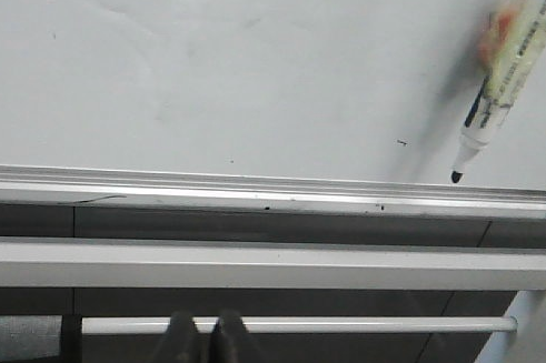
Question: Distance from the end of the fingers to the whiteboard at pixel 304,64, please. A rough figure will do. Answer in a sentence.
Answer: The whiteboard at pixel 304,64 lies roughly 6 in from the fingertips.

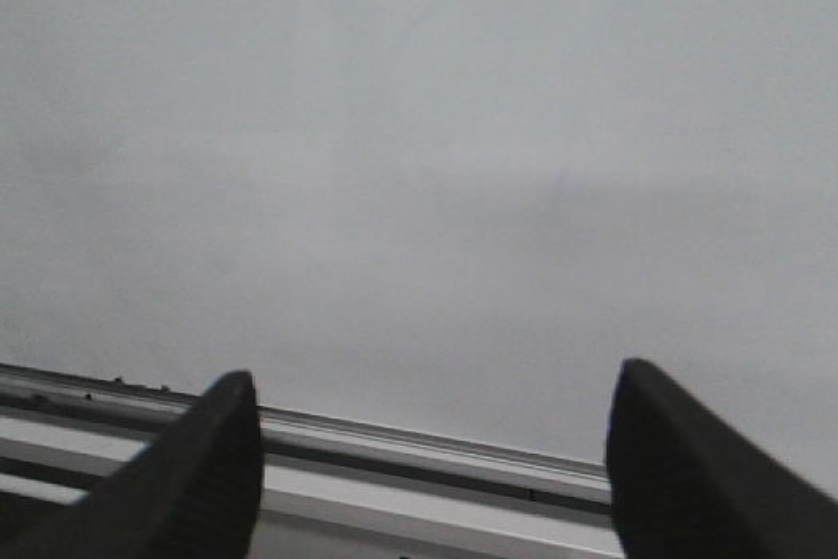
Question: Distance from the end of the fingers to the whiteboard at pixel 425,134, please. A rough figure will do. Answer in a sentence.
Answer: The whiteboard at pixel 425,134 lies roughly 6 in from the fingertips.

